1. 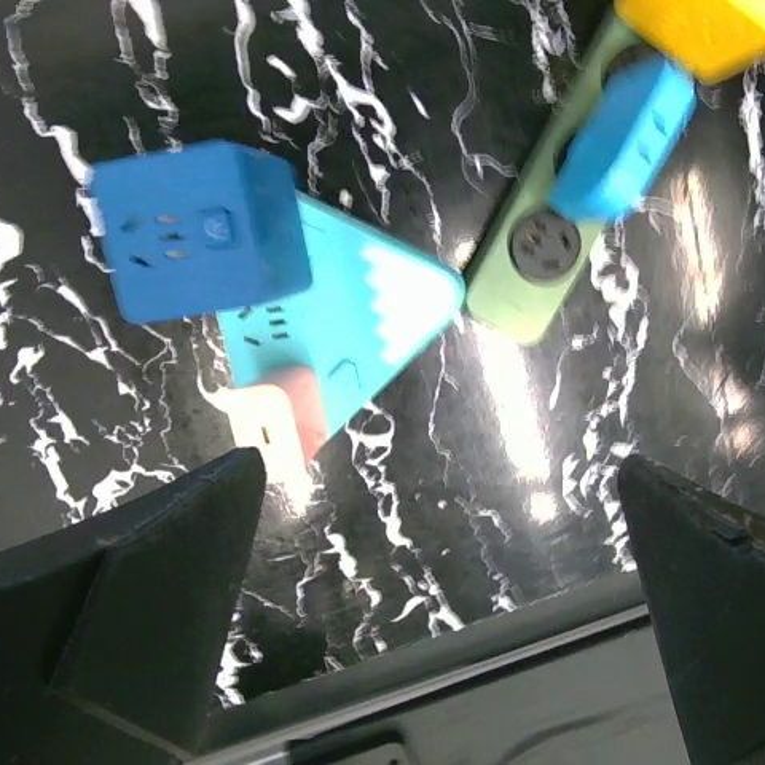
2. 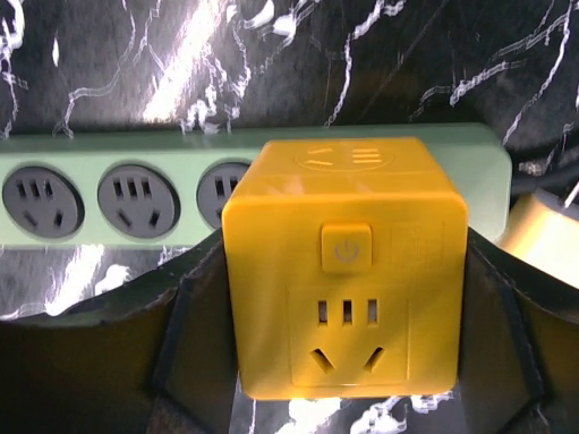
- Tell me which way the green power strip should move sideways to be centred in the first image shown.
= left
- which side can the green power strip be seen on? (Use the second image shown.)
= right
